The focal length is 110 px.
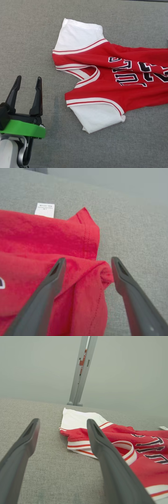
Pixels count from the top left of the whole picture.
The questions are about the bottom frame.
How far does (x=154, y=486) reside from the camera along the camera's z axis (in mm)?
173

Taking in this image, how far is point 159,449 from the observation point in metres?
0.278

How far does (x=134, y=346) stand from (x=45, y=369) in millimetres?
488

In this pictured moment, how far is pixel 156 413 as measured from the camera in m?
0.976

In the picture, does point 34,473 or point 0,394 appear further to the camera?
point 0,394

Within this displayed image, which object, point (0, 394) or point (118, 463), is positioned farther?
point (0, 394)

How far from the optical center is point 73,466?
20.2cm

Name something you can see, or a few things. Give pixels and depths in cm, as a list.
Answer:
- garment [167,473]: 21.3 cm

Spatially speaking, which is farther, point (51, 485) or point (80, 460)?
point (80, 460)

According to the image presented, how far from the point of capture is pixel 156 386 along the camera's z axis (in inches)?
32.69

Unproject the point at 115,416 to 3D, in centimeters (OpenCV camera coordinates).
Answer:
(10.3, -1.2, 41.3)

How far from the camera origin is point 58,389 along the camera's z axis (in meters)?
0.668

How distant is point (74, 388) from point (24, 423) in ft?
1.613

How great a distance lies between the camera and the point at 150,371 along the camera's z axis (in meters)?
0.752

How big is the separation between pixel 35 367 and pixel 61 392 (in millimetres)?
204

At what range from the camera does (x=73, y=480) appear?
18.2 centimetres

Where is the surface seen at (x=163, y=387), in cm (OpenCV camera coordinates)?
(52.0, -21.6, 84.9)

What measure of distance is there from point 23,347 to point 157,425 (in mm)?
661
